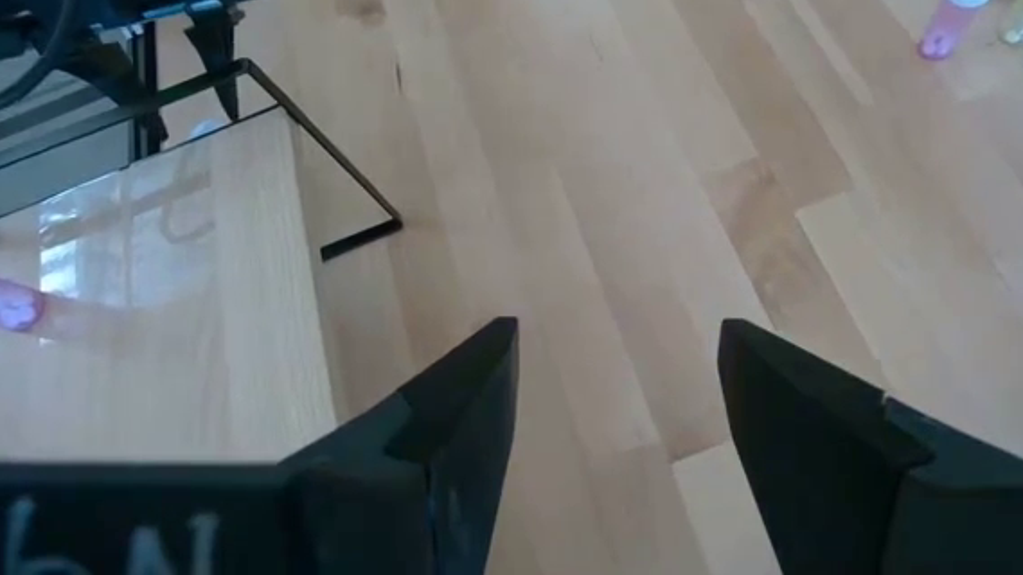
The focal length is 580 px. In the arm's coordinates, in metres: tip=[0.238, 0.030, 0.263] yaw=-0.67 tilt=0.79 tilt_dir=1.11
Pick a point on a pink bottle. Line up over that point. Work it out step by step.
Pink bottle: pixel (955, 9)
Where the gripper would land: (670, 451)
Error right in the picture ≈ 0.207 m
Error up in the picture ≈ 0.267 m
Picture right, in the arm's axes = (cos(yaw), sin(yaw)) = (cos(-0.67), sin(-0.67)) = (0.784, -0.621)
Picture up, in the arm's axes = (-sin(yaw), cos(yaw)) = (0.621, 0.784)
Move = error right × picture right + error up × picture up = 0.207 × (0.784, -0.621) + 0.267 × (0.621, 0.784) = (0.328, 0.081) m
Target = tip + move = (0.238, 0.030) + (0.328, 0.081) = (0.566, 0.111) m
Distance to move = √(0.328² + 0.081²) = 0.338 m
Lined up before moving (within 0.02 m)? 0.338 ≥ 0.02, so no
